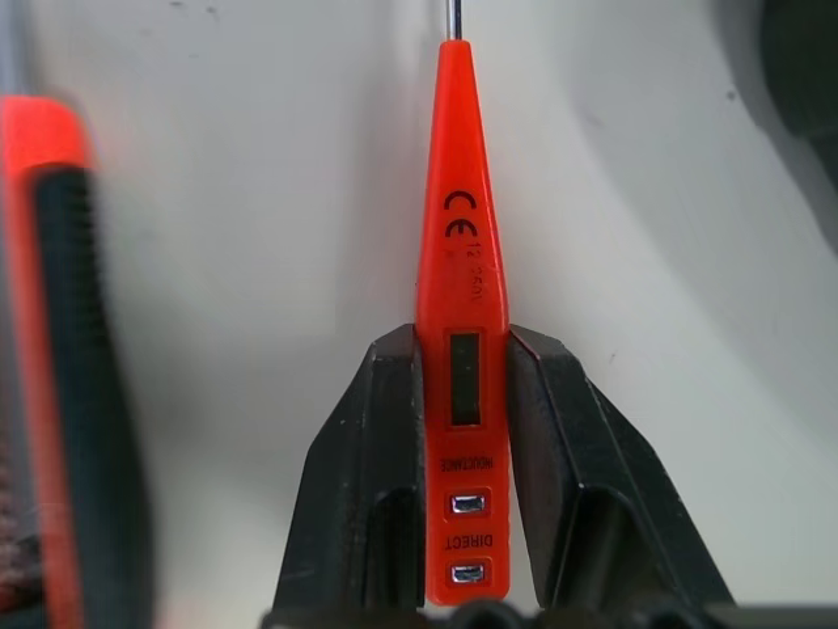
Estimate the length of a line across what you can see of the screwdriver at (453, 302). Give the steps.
Real size ≈ 1.5 cm
Edge pixels: (417, 302), (506, 302)
Apparent size = 506 - 417 = 89 px
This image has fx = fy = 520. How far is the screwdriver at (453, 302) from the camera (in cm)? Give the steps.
Depth = focal length × real size / apparent size = 520 × 1.5 / 89 = 8.8 cm
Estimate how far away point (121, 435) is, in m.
0.094
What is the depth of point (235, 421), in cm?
10.2
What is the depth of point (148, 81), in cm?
9.2
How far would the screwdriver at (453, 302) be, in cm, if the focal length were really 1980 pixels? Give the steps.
Depth = focal length × real size / apparent size = 1980 × 1.5 / 89 = 33.4 cm
